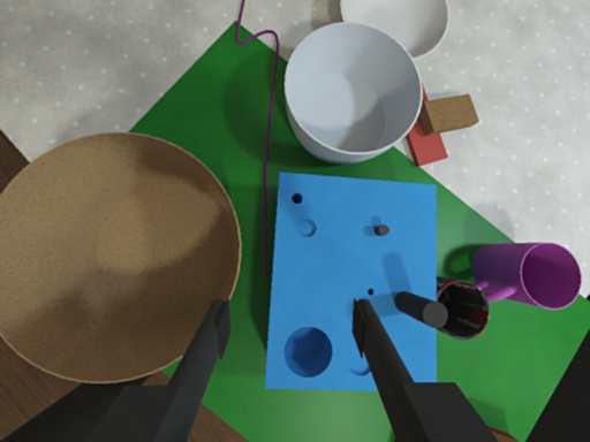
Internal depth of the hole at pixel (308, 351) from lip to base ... 3.5 cm
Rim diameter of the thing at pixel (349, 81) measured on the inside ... 14.7 cm
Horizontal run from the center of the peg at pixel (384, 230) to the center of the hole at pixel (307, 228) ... 7.3 cm
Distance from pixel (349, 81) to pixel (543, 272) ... 34.6 cm
